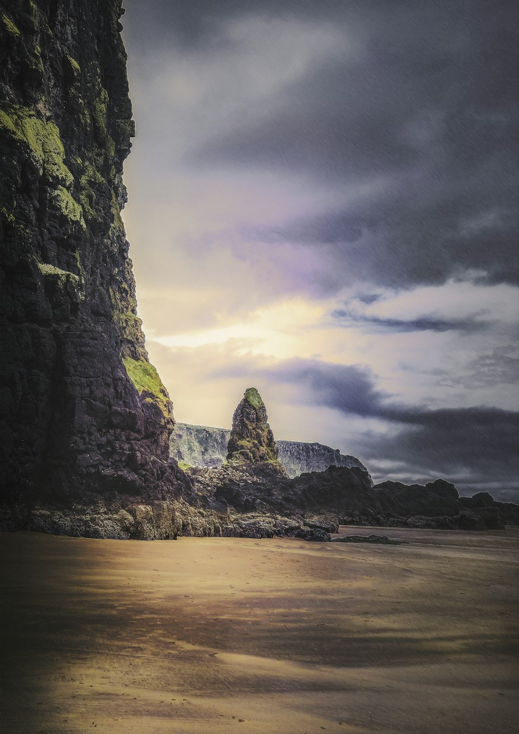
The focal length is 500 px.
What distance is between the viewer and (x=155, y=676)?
5.33 m

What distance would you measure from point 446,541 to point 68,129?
35.7 m

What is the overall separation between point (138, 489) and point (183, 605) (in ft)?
60.1

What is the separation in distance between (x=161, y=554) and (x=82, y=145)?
1118 inches

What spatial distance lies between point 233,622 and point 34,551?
7773 millimetres

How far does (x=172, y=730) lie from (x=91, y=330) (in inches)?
917

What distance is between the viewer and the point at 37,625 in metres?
6.80

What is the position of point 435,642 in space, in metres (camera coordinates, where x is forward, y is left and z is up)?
(7.30, -2.57, -4.02)

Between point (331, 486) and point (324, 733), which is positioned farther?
point (331, 486)

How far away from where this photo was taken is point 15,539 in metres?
15.0

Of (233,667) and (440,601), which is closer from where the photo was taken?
(233,667)

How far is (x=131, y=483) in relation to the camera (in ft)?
84.3

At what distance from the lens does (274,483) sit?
68.1 metres

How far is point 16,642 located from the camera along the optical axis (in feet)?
19.9

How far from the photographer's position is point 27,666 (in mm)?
5340

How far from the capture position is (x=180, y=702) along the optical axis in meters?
4.69

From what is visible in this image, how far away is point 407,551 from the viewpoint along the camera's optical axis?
22.6m

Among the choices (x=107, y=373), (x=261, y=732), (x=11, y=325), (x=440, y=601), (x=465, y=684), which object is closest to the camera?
(x=261, y=732)

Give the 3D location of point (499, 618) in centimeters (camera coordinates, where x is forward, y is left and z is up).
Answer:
(904, -433, -454)

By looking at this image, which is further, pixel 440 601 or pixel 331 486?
pixel 331 486

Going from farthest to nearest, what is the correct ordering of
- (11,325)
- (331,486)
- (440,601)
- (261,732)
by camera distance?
(331,486), (11,325), (440,601), (261,732)

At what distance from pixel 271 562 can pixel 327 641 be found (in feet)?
27.9

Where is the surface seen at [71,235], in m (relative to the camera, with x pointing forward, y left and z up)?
(26.27, 9.87, 6.89)
